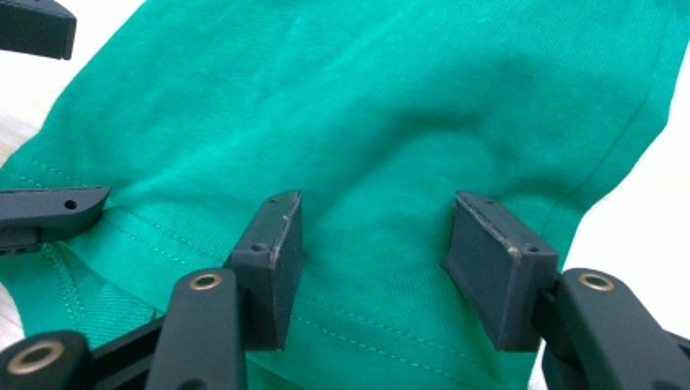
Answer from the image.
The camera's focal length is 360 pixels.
Operator: Determine the distance from the surface at x=456, y=257 to the surface at x=259, y=301. No need to be exact.
Robot: 2 inches
Operator: what depth is the surface at x=321, y=317 at
No need to be exact.
Robot: 4 inches
Operator: Range to the surface at x=456, y=257? No need to be exact.
Robot: 4 inches
Operator: the depth at the surface at x=466, y=247? No need to be exact.
Robot: 3 inches
Operator: How far is the surface at x=606, y=195 from the surface at x=428, y=294? No need to be exact.
Robot: 2 inches
Operator: From this vantage point, how far off is the surface at x=417, y=78? No need to be exact.
Robot: 5 inches
Operator: Distance of the surface at x=428, y=294 from the lens? No need to be exact.
Robot: 4 inches
